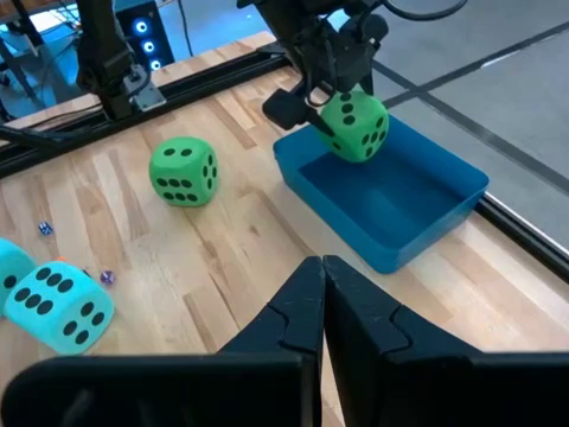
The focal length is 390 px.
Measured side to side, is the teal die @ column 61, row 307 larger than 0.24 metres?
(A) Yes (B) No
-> B
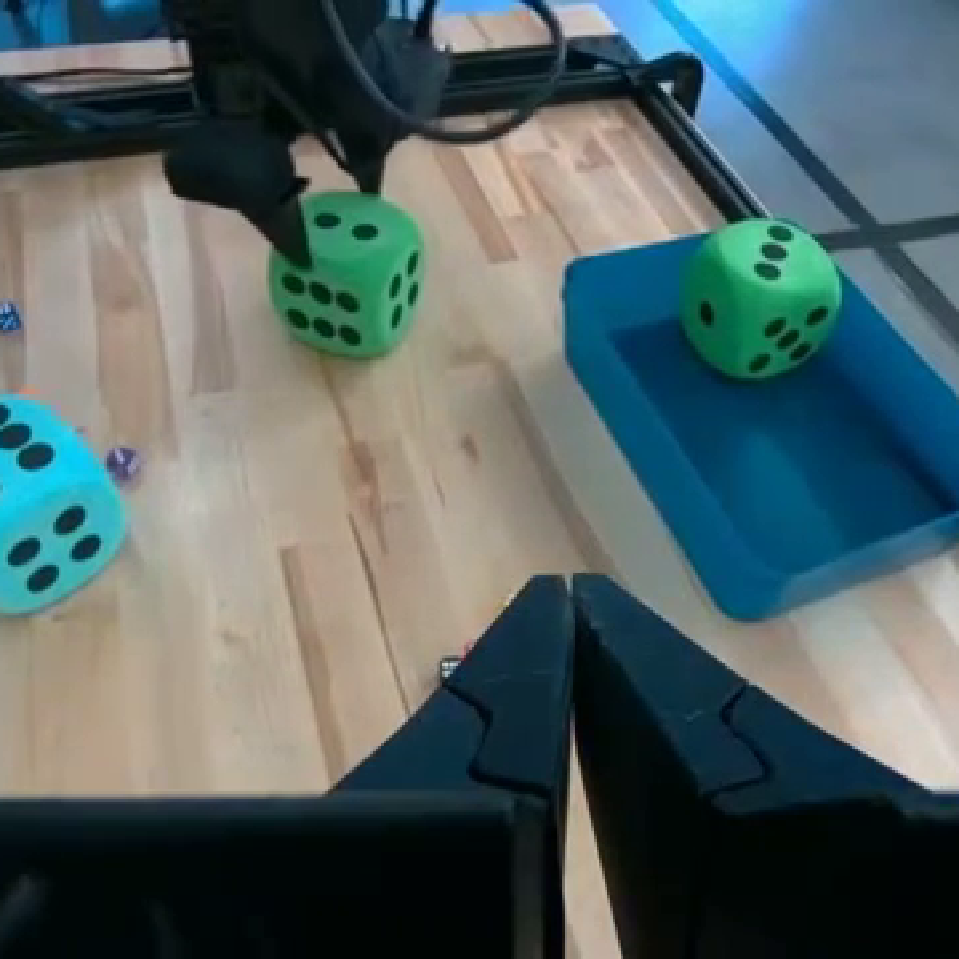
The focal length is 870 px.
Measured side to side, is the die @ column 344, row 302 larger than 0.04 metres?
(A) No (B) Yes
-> B
